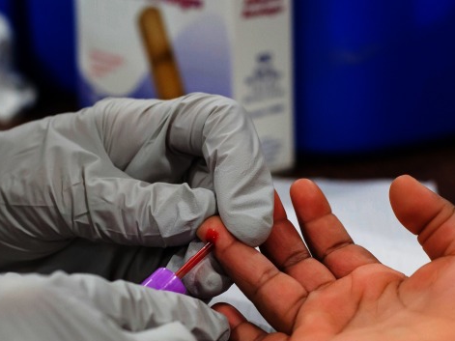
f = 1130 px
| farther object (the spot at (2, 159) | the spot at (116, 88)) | the spot at (116, 88) |
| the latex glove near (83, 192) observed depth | 52.8 centimetres |
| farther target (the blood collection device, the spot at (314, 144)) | the spot at (314, 144) |
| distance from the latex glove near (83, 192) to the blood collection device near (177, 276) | 6.1 centimetres |
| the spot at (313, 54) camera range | 68.2 centimetres |
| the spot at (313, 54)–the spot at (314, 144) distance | 6.5 centimetres |
